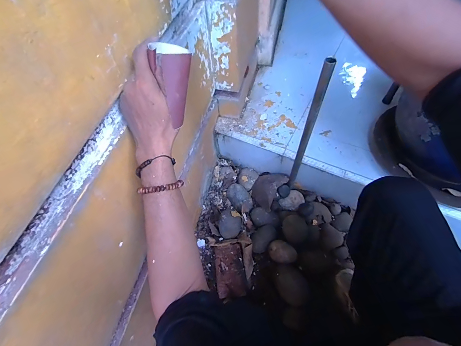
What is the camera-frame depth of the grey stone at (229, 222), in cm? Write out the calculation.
Edge pixels: (229, 209), (229, 239)
Actual size across the view ~ 10.3 cm
Apparent size = 239 - 209 = 30 px
Focal length ~ 240 px
Depth = focal length * actual size / apparent size = 240 * 10.3 / 30 = 82.4 cm
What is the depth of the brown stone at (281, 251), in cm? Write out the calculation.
Edge pixels: (268, 252), (297, 252)
Actual size across the view ~ 9.3 cm
Apparent size = 297 - 268 = 29 px
Depth = focal length * actual size / apparent size = 240 * 9.3 / 29 = 77.0 cm
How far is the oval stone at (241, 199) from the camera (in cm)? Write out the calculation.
Edge pixels: (230, 185), (249, 211)
Actual size across the view ~ 12.3 cm
Apparent size = sqrt((249 - 230)**2 + (211 - 185)**2) = 32 px
Depth = focal length * actual size / apparent size = 240 * 12.3 / 32 = 92.2 cm
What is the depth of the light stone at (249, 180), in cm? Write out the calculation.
Edge pixels: (252, 168), (242, 186)
Actual size across the view ~ 8.1 cm
Apparent size = sqrt((252 - 242)**2 + (186 - 168)**2) = 21 px
Depth = focal length * actual size / apparent size = 240 * 8.1 / 21 = 92.6 cm
